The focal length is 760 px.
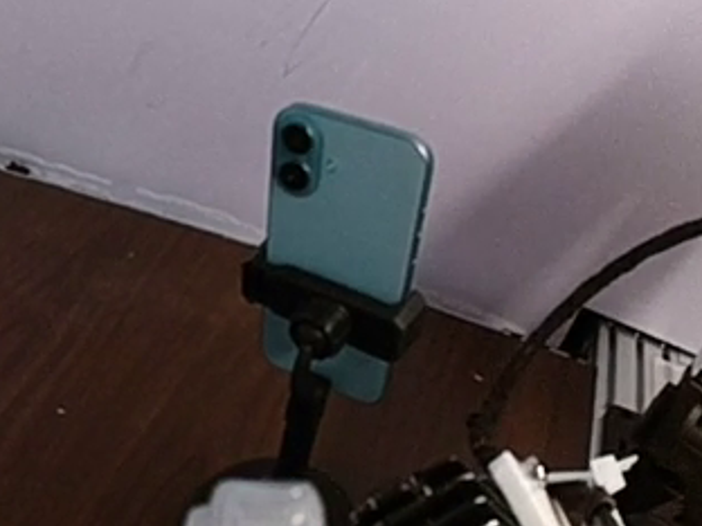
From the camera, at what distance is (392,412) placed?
574mm

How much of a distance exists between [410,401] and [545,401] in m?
0.12

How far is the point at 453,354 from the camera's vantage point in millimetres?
639

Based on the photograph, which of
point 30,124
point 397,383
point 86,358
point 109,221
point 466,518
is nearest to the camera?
point 466,518

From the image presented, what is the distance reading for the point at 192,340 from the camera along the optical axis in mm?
590

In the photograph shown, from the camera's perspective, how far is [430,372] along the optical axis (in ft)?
2.02

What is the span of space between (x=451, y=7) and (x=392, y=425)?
336 mm

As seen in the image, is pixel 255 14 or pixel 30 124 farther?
pixel 30 124

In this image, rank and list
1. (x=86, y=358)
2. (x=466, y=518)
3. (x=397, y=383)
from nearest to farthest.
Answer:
1. (x=466, y=518)
2. (x=86, y=358)
3. (x=397, y=383)

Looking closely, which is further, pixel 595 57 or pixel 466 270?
pixel 466 270

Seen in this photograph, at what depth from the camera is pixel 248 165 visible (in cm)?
73.6

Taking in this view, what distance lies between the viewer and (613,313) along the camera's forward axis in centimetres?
71.3

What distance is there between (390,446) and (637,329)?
0.32m

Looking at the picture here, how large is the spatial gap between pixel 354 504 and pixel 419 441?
80 mm

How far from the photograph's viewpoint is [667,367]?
68.5cm

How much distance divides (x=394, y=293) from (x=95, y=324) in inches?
13.15

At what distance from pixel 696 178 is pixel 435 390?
0.954ft

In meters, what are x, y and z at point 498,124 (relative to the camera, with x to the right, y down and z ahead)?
(0.127, -0.120, 0.641)

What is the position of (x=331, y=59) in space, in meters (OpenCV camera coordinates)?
(-0.013, -0.178, 0.651)

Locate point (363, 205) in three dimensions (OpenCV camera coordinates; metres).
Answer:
(0.005, -0.024, 0.323)

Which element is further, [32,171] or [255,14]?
[32,171]

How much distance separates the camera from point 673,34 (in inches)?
21.78

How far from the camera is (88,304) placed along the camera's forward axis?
600mm
